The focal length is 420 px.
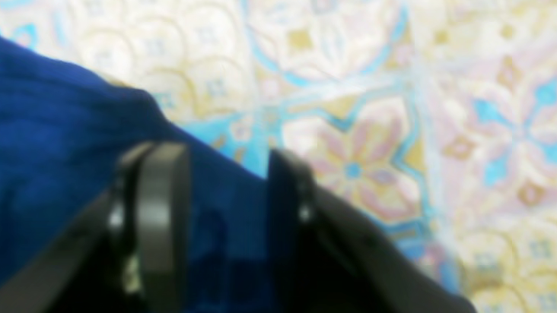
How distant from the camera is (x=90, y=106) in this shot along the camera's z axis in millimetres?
213

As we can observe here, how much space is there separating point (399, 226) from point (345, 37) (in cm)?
10.5

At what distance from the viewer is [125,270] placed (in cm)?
8.3

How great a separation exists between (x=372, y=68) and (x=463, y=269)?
0.387 feet

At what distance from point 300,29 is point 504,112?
4.59 inches

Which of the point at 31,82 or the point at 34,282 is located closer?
the point at 34,282

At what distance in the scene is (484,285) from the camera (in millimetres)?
234

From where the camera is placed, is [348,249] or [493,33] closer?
[348,249]

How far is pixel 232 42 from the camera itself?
0.23 meters

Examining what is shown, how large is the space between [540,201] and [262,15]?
178 millimetres

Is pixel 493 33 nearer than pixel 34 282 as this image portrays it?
No

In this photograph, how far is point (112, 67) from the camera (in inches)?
8.69

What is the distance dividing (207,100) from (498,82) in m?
0.15

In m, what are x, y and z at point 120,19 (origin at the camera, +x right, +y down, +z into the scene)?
(-0.085, -0.074, 0.223)

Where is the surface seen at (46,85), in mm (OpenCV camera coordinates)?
(-124, -38, 211)

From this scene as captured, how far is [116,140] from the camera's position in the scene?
0.21 meters

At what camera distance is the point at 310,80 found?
232mm

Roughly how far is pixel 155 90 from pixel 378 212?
0.448 feet

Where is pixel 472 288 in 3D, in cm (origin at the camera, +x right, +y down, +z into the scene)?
(10.3, 7.2, 23.3)

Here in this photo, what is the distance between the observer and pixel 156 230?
0.272 feet

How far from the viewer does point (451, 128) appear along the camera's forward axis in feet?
0.78
